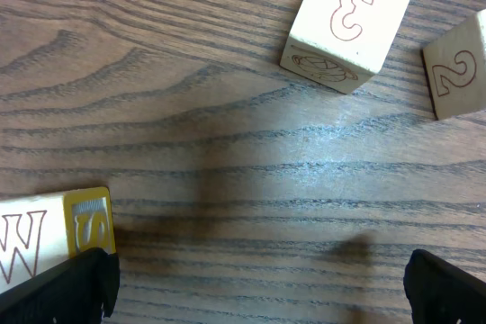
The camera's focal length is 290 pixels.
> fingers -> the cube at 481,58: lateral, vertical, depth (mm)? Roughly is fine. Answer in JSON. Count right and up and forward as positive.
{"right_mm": 74, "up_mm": 61, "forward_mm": 26}
